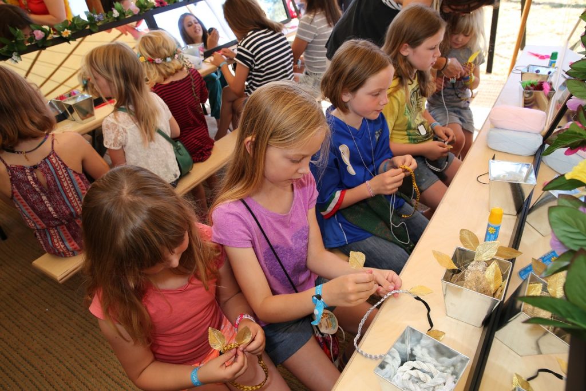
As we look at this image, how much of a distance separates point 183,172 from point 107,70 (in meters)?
0.71

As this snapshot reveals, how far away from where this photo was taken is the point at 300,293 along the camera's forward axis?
1200mm

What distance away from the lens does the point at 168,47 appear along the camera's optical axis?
2.55 m

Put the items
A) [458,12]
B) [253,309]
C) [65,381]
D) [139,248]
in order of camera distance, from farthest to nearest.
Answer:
1. [458,12]
2. [65,381]
3. [253,309]
4. [139,248]

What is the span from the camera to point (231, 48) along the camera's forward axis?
11.2 ft

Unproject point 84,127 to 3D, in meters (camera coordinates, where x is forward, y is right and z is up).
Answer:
(2.39, -1.30, 0.42)

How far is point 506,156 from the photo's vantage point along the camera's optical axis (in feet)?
5.67

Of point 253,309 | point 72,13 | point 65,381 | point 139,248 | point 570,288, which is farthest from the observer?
point 72,13

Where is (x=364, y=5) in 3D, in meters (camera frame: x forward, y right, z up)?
(2.40, 0.45, 1.19)

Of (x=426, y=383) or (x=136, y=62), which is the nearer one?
(x=426, y=383)

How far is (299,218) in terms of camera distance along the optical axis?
141 centimetres

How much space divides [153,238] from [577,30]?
2289mm

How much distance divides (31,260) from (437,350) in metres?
2.90

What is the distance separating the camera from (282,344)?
132 centimetres

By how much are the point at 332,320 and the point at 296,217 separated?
0.38 m

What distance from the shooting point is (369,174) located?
1837 millimetres

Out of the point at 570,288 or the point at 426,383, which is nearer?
the point at 570,288

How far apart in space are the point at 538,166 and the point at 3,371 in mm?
2779

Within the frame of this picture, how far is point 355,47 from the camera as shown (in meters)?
1.70

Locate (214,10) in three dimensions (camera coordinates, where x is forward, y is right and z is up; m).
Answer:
(3.47, -0.70, 1.67)

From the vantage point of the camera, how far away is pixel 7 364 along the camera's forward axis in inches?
81.0

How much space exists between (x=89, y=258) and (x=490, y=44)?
5.13 meters

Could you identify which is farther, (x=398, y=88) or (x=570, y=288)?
(x=398, y=88)
